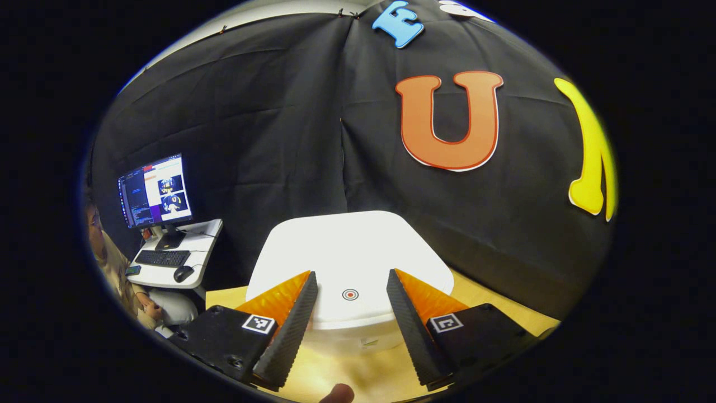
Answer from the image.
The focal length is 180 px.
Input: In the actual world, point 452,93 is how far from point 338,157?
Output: 51.2 cm
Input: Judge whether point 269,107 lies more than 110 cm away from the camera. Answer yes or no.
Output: no
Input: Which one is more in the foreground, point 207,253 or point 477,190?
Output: point 477,190
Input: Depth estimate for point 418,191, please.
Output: 48.0 cm
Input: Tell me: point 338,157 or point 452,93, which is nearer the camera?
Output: point 452,93
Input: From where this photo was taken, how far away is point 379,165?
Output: 57.3 cm
